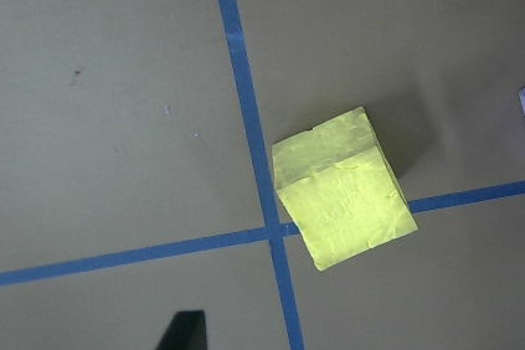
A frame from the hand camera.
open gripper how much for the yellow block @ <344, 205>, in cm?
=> Just about 6.1cm.
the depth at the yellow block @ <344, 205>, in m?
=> Around 0.311m.
